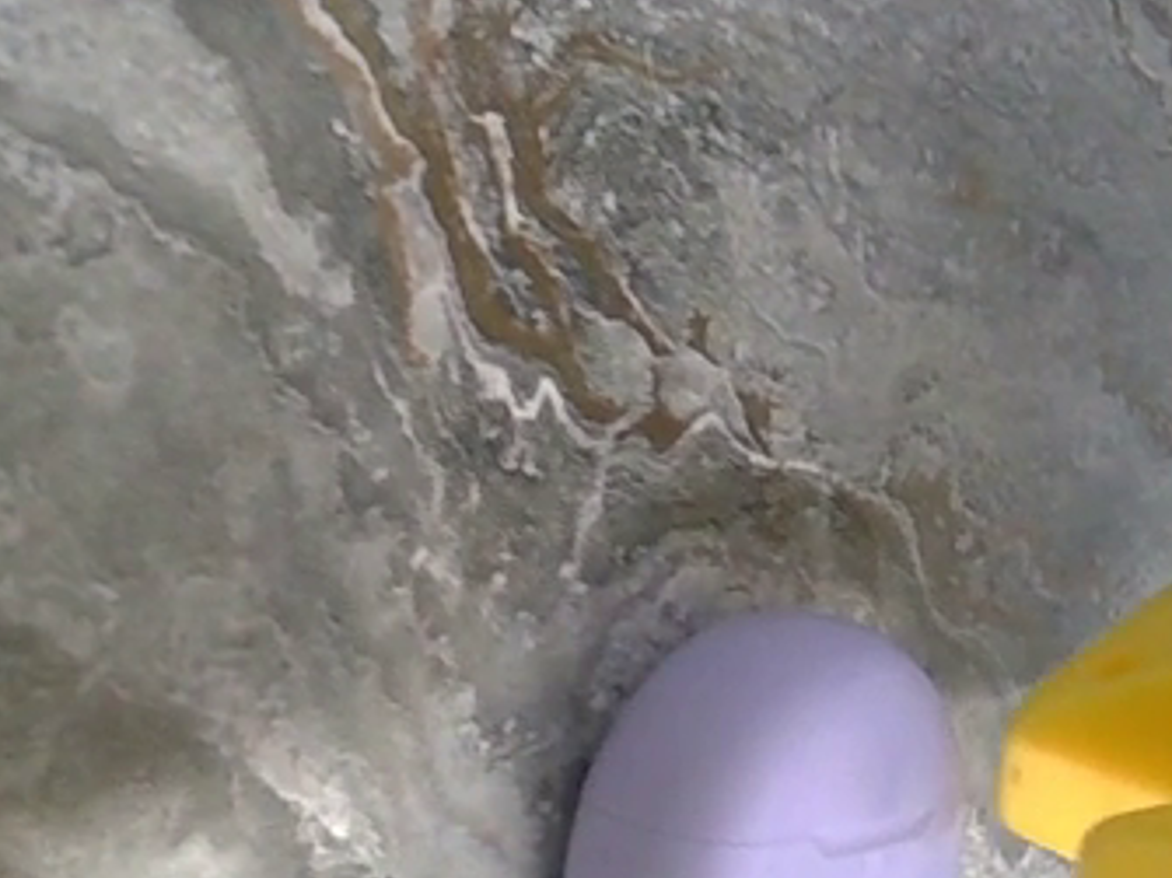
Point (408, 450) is 0in above the work surface.
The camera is 3in above the work surface.
